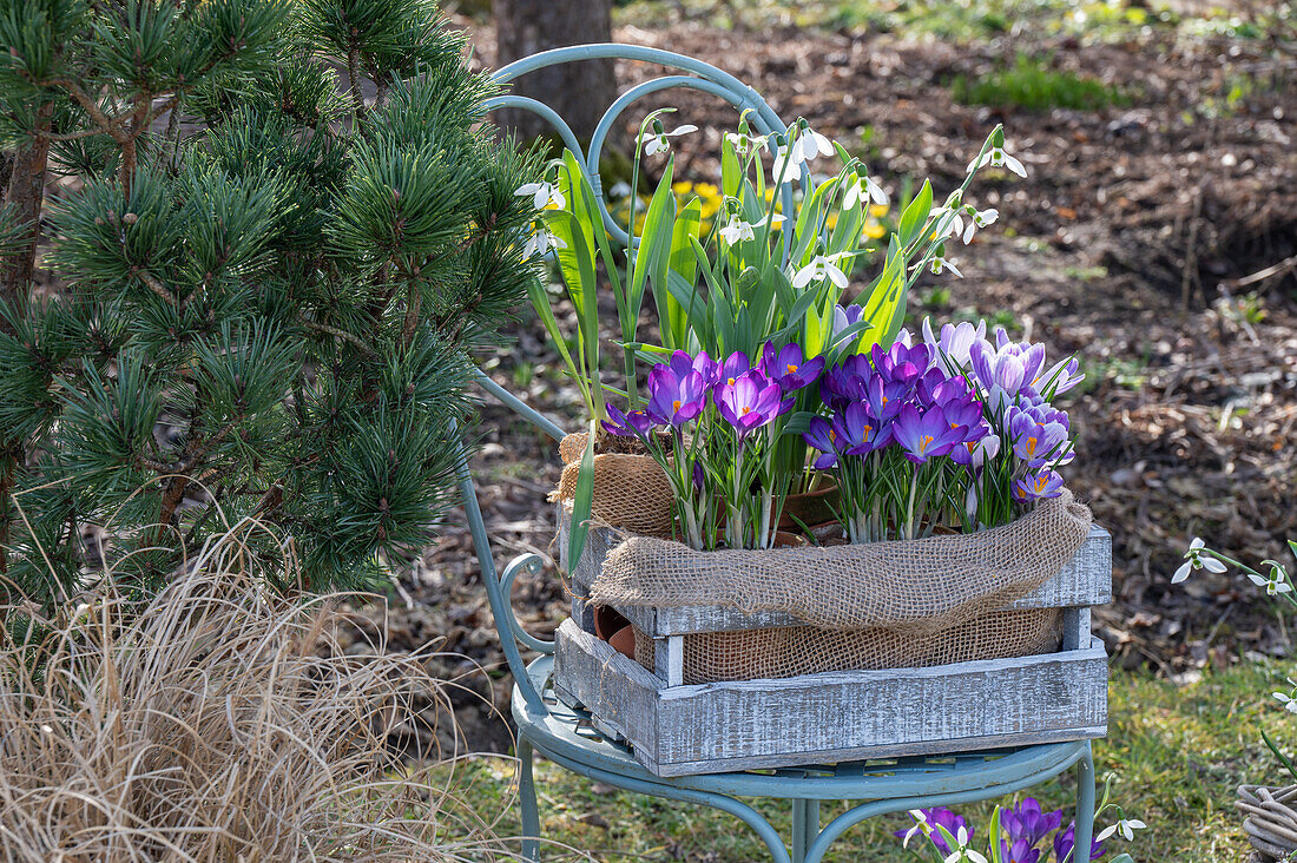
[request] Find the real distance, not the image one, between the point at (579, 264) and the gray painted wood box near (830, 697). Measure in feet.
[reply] 1.2 ft
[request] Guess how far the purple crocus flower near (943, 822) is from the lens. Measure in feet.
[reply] 4.9 ft
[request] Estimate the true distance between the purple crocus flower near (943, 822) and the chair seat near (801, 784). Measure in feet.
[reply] 1.0 ft
